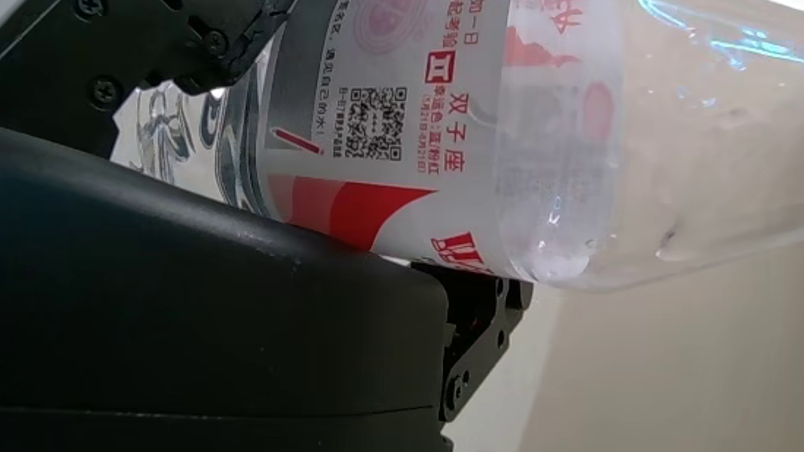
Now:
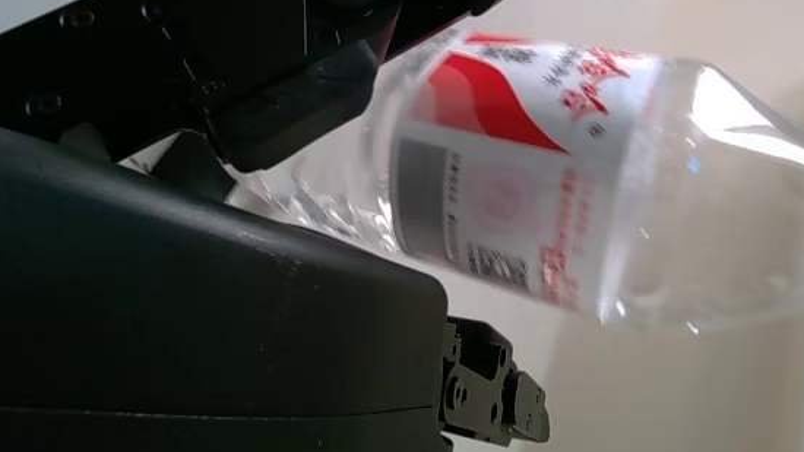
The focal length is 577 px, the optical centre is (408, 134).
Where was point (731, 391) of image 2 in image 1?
[731, 423]
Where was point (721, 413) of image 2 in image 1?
[722, 448]
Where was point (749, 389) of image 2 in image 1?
[751, 422]
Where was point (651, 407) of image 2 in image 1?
[645, 441]
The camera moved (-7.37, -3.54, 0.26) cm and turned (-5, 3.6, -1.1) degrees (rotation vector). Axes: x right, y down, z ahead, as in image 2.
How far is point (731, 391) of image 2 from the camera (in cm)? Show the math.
Same point in image 1: (731, 423)
Lens distortion: small
Without the rotation = (731, 423) rotated by (5, -3.6, 1.1) degrees = (669, 360)
Parallax in x = 669 - 731 = -62 px
Pixels from centre = 669 - 408 = 261 px
Depth = (focal length * move right - pixels from centre * move ahead) / parallax = (577 * (-7.37) - 261 * 0.26) / (-62) = (-4252.49 - 67.86) / (-62) = -4320.35 / (-62) = 69.7 cm
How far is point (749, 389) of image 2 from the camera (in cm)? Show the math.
Same point in image 1: (751, 422)
Lens distortion: small
Without the rotation = (751, 422) rotated by (5, -3.6, 1.1) degrees = (687, 359)
Parallax in x = 687 - 749 = -62 px
Pixels from centre = 687 - 408 = 279 px
Depth = (focal length * move right - pixels from centre * move ahead) / parallax = (577 * (-7.37) - 279 * 0.26) / (-62) = (-4252.49 - 72.54) / (-62) = -4325.03 / (-62) = 69.8 cm
